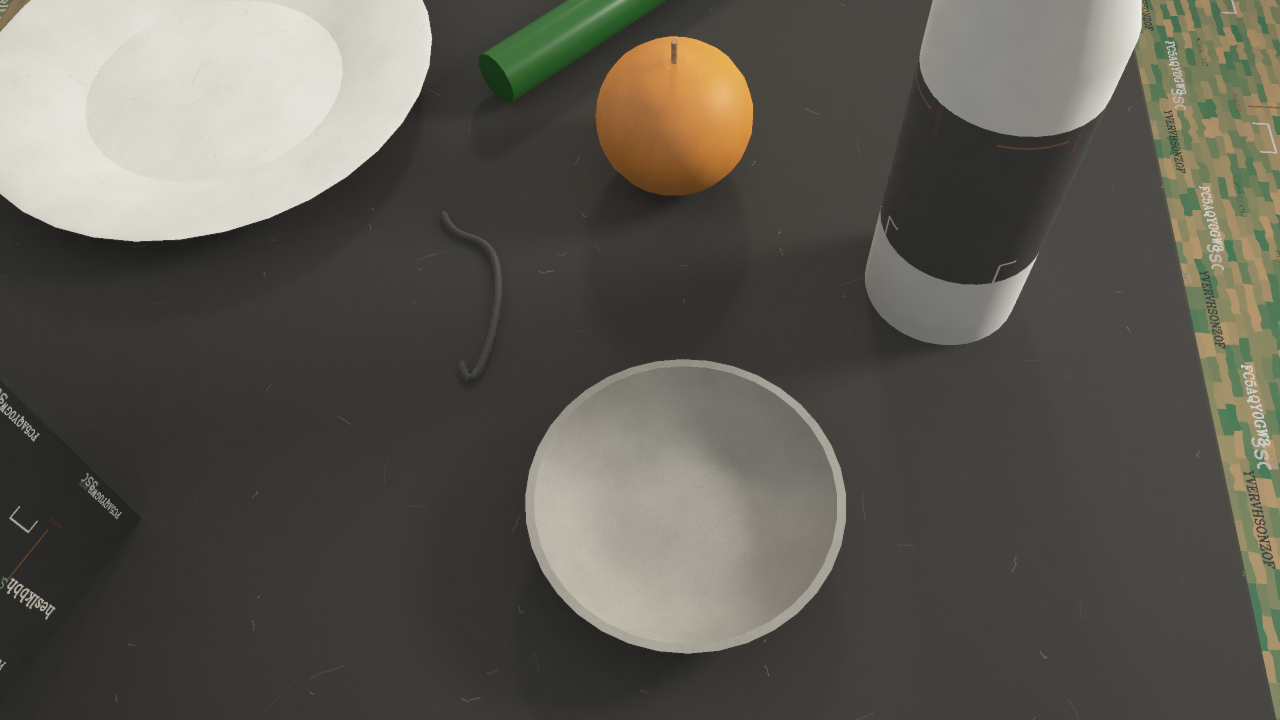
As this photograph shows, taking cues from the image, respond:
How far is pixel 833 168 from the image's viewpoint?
0.472 metres

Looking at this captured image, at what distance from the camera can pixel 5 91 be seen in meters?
0.489

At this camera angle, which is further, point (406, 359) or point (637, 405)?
point (406, 359)

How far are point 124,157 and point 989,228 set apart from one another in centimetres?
36.9

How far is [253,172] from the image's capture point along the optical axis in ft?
1.547

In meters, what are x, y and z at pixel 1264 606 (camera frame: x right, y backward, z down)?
(0.727, -1.256, 0.287)

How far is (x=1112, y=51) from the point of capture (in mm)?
304

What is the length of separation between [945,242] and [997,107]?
6.4cm

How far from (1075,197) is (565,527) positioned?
0.856 feet

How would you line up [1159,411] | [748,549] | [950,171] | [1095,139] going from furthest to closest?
[1095,139], [1159,411], [748,549], [950,171]

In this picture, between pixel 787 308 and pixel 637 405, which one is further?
pixel 787 308

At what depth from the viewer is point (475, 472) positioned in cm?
39.7

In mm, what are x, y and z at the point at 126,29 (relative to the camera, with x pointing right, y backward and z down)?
(-249, -523, -160)

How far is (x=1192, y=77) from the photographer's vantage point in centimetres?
171.4

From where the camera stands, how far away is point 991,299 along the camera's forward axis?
1.305 feet

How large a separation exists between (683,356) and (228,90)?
0.835 ft

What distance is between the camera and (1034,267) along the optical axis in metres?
0.440
